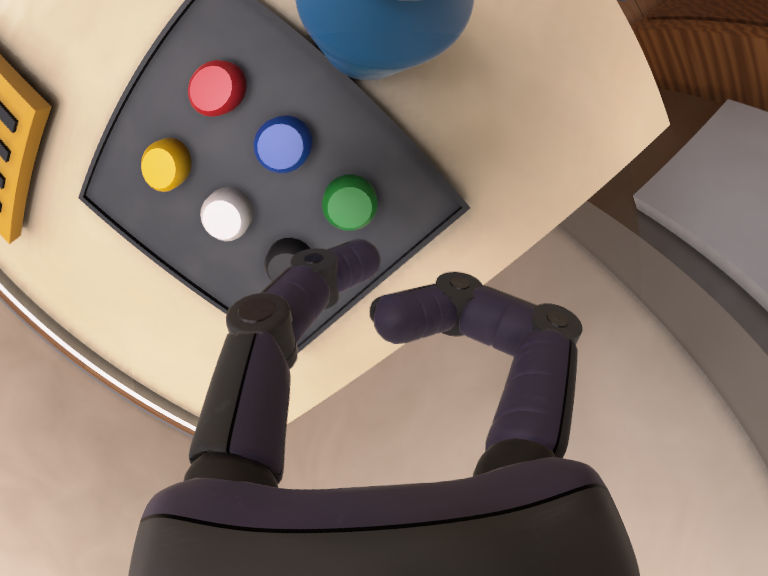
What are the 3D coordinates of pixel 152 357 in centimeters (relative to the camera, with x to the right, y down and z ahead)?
(-24.3, 7.3, 27.9)

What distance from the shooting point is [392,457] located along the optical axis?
3.429ft

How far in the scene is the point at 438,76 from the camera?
17.1 cm

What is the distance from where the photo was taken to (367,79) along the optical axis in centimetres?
15.3

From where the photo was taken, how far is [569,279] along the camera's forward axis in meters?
0.95

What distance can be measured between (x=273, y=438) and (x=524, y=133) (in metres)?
0.23

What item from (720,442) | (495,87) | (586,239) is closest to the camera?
(495,87)

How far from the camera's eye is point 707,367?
0.45m

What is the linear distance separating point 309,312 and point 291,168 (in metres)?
0.11

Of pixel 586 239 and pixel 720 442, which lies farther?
pixel 586 239

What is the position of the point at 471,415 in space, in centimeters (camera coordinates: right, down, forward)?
(27.1, 39.5, 93.6)

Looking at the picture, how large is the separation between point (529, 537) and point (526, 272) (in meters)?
1.20

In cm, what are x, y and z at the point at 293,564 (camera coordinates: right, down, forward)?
(-1.0, 3.1, 2.7)

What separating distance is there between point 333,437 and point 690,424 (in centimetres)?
131.6

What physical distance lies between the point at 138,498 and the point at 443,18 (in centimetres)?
225.0

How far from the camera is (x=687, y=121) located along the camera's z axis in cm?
50.0

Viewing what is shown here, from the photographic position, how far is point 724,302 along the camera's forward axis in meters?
0.31

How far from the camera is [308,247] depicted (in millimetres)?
217

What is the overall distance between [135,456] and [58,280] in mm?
1956

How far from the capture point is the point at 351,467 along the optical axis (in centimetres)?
114.6

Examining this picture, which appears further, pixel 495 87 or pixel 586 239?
pixel 586 239

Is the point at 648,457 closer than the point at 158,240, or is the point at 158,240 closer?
the point at 158,240

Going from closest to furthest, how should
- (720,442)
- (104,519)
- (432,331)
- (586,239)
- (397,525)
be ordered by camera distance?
(397,525) → (432,331) → (720,442) → (586,239) → (104,519)
